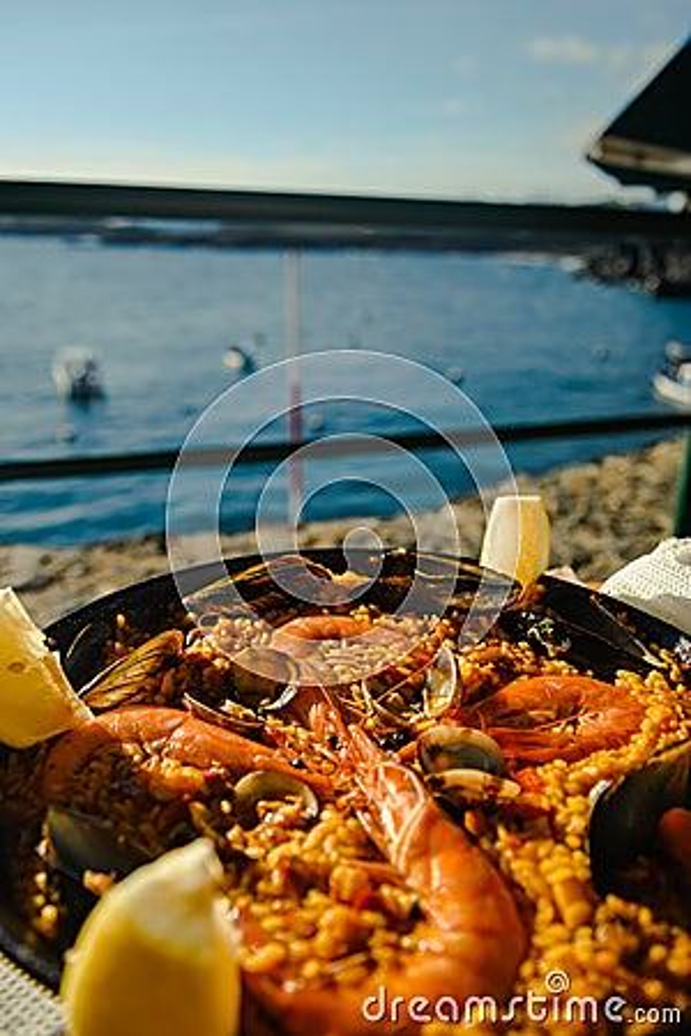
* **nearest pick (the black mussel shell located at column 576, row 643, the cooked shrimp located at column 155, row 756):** cooked shrimp
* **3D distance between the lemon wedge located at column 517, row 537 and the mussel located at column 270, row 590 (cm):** 11.7
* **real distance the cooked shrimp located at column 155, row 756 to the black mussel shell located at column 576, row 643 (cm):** 19.2
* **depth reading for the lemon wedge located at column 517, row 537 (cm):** 64.5
